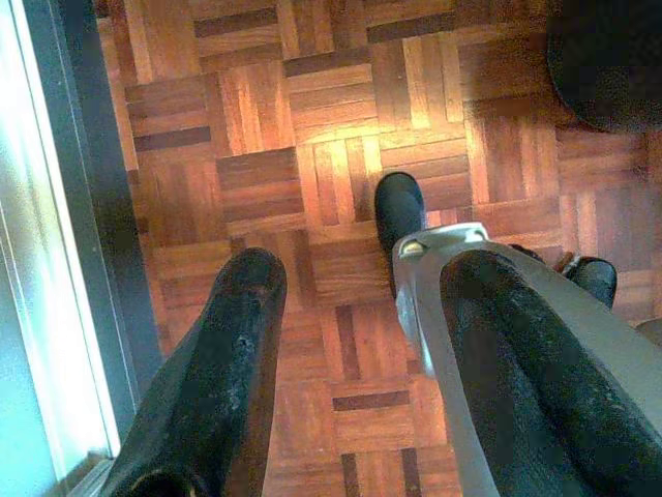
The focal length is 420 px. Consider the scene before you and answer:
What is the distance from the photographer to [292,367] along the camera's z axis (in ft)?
2.231

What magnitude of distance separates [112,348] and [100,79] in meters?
0.392

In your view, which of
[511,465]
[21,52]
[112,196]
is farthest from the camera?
[112,196]

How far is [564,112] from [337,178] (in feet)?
1.111

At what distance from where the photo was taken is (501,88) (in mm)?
598

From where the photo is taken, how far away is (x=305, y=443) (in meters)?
0.698

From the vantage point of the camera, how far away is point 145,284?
66.9 cm

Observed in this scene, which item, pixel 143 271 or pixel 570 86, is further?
pixel 143 271

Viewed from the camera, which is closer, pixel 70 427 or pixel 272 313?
pixel 272 313

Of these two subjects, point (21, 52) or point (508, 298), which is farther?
point (21, 52)

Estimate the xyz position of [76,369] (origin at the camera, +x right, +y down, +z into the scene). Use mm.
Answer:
(-352, 164, 570)

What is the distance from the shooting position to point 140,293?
65.3 centimetres

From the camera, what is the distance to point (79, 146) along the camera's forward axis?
56.9cm

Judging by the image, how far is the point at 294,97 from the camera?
618 millimetres

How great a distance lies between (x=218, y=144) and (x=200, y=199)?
0.089 meters

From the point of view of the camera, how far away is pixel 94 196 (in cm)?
59.1

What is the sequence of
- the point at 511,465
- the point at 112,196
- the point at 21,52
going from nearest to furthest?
the point at 511,465, the point at 21,52, the point at 112,196

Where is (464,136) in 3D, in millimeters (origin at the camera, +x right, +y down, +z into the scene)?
(192, -164, 613)

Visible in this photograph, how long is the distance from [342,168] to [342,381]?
0.338 meters

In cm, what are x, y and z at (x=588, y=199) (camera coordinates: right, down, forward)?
(37.5, -7.3, 61.6)

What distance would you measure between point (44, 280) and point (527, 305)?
63.2 cm

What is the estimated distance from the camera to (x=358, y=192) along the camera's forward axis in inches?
24.95

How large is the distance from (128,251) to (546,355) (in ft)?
2.206
